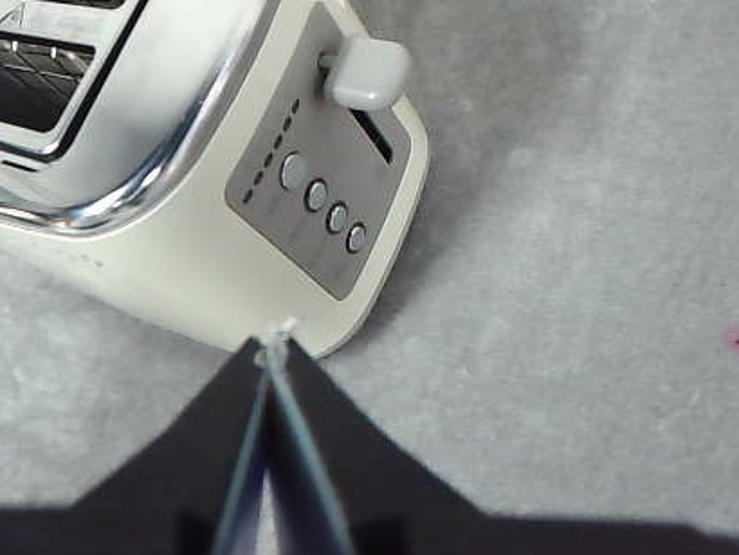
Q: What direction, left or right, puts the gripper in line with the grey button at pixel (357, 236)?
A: Right.
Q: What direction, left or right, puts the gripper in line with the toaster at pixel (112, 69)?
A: Left.
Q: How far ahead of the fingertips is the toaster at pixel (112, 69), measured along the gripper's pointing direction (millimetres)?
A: 164 mm.
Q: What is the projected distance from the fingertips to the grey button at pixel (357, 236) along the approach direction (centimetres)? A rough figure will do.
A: 21 cm.
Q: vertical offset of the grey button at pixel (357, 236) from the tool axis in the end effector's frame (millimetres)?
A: Down by 71 mm.
